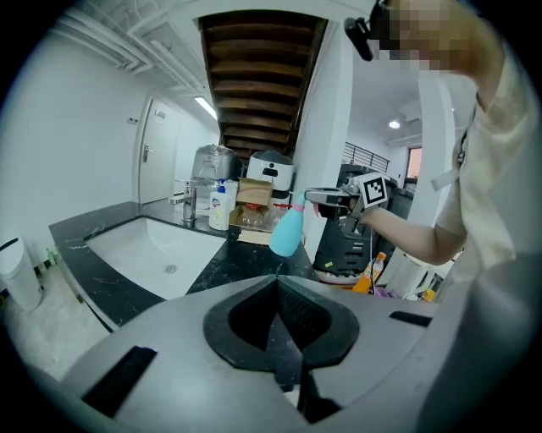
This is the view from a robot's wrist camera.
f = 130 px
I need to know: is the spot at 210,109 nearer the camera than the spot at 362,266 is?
no
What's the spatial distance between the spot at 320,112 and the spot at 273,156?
Looks like 65 cm.
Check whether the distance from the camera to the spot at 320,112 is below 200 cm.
yes
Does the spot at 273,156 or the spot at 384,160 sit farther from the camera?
The spot at 384,160 is the farther one.
